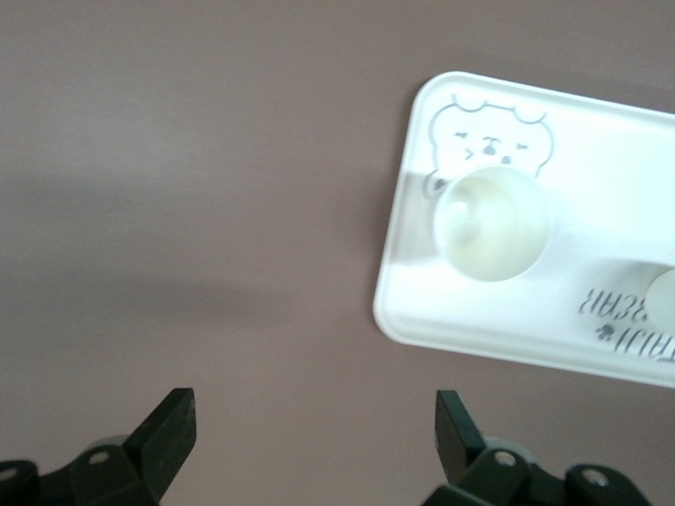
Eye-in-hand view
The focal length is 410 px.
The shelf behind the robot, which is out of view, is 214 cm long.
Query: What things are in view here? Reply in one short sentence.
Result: A white tray with a cartoon animal face, a pale round cup-like object on it, part of another white round object, and two black gripper fingers over a plain brownish-grey surface.
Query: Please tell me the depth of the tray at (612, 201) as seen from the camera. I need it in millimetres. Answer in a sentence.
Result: The tray at (612, 201) has a depth from the camera of 338 mm.
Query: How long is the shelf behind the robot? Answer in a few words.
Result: 214 cm long
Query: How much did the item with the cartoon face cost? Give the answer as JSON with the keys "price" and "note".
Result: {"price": null, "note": "The price can't be told from the photo."}
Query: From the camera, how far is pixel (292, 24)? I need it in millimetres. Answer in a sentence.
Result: Pixel (292, 24) is at a depth of 316 mm.
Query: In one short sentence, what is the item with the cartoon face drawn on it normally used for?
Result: It is normally used for carrying or holding small items such as cups and food.
